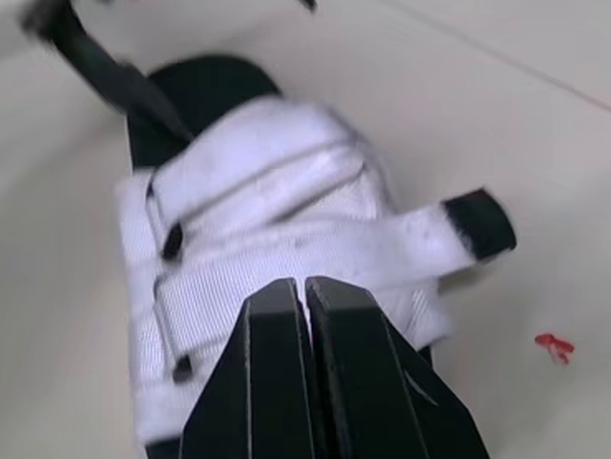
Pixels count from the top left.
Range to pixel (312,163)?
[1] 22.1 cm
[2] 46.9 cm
1
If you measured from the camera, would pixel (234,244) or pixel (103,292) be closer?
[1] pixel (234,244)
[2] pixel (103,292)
1
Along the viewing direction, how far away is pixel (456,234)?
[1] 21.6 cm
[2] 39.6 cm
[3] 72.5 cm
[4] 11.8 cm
1
